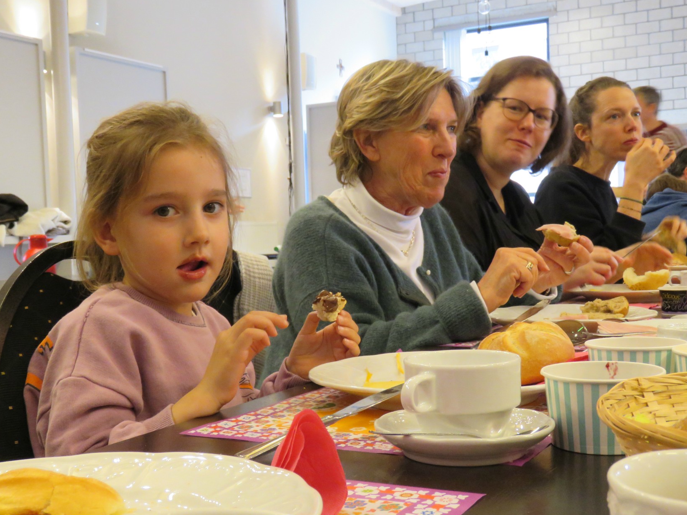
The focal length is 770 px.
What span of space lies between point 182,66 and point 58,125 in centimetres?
175

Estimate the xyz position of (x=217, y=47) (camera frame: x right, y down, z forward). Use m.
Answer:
(-1.25, -2.09, 7.75)

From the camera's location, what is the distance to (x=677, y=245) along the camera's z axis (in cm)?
312

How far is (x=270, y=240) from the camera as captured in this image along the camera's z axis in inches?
328

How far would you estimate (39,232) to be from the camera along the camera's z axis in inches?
208

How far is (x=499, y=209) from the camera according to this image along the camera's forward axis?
2758mm

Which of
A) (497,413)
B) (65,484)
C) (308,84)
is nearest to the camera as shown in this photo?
(65,484)

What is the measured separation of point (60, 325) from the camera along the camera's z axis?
1144mm

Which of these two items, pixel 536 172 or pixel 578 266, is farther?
pixel 536 172

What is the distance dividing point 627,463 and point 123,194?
3.37ft

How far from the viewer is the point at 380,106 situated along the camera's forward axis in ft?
6.20

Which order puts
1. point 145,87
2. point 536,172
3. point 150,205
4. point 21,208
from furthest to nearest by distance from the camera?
1. point 145,87
2. point 21,208
3. point 536,172
4. point 150,205

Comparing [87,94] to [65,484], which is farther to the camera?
[87,94]

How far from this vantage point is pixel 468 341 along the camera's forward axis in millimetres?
1527

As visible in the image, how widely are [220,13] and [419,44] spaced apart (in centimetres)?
383

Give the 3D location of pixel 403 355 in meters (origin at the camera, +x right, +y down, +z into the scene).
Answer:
(0.09, 0.14, 1.13)

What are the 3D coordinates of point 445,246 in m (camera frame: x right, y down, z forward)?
(0.28, -0.03, 2.12)

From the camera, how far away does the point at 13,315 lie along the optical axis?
1.24 m

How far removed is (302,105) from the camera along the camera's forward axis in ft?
27.8

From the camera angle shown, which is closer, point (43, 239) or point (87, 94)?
point (43, 239)

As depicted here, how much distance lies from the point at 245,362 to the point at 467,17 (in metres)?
10.1

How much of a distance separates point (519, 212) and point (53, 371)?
2164 millimetres

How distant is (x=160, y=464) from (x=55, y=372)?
578 mm
